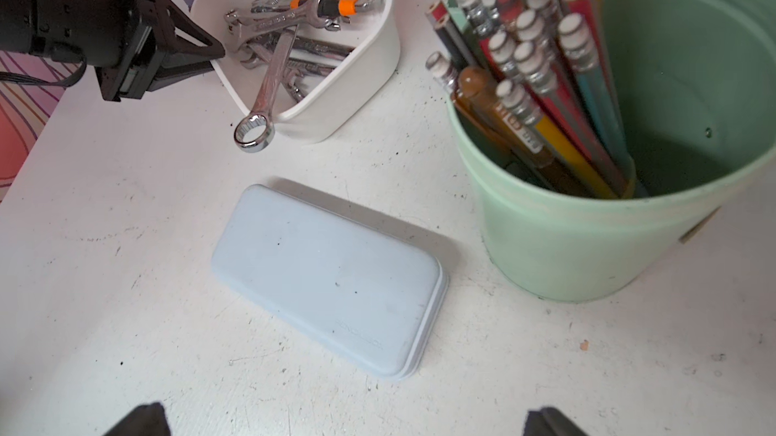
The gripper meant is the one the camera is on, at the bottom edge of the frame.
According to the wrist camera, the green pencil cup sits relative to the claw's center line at 8.7 centimeters up.
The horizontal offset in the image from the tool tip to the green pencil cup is 13.4 centimeters right.
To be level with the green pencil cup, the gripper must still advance 9.4 centimeters.
